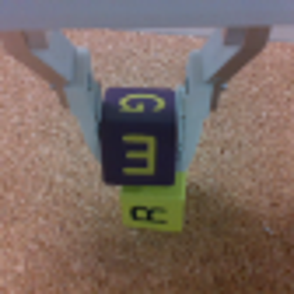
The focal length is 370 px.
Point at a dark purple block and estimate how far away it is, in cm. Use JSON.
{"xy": [138, 127], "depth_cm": 18.3}
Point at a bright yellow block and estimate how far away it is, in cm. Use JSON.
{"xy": [155, 208], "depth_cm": 19.7}
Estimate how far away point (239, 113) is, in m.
0.28
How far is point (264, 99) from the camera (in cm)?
28.8
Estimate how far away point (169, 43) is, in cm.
34.6
